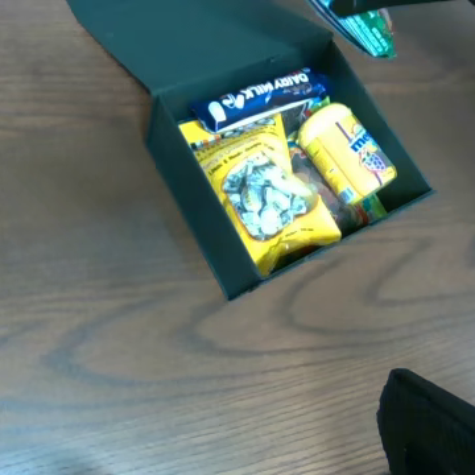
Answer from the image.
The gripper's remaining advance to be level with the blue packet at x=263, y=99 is 36.0 cm.
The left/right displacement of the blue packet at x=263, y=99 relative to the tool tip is 8.1 cm right.
